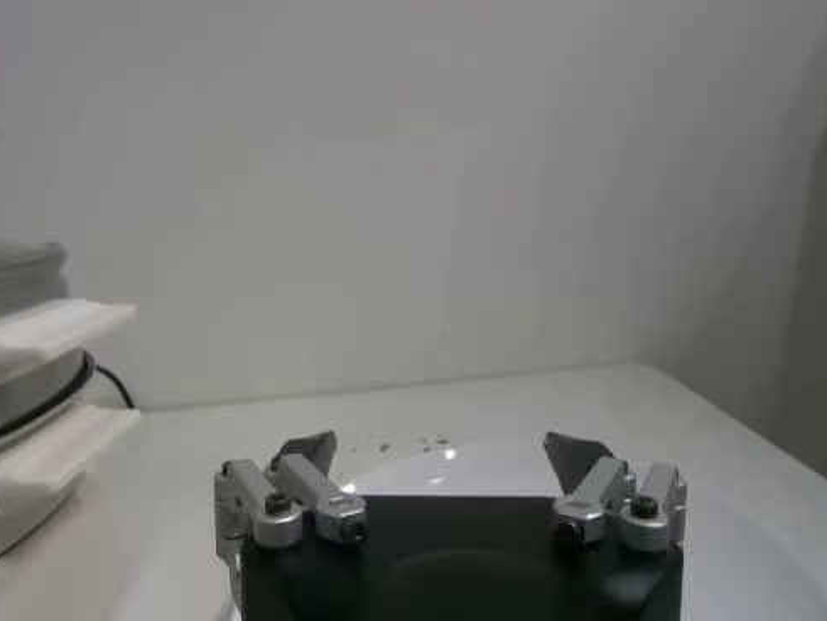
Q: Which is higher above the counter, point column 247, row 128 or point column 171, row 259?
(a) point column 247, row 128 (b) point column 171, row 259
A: a
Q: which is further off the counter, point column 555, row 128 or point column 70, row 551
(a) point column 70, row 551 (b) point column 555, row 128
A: b
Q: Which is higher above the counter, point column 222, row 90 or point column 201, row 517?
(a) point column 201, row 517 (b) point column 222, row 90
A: b
